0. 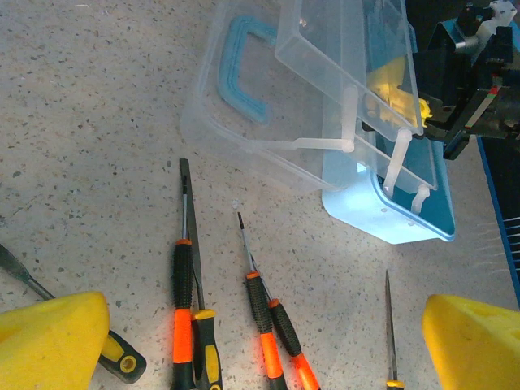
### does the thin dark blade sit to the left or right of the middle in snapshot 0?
right

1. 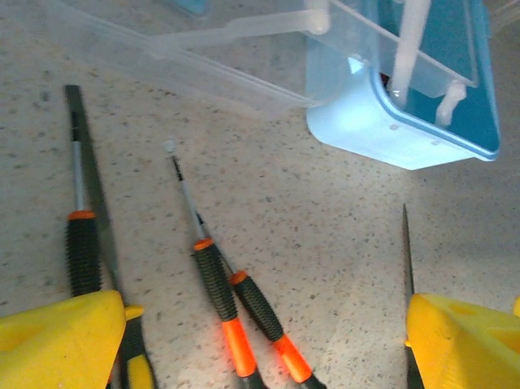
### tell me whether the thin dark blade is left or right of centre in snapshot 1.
left

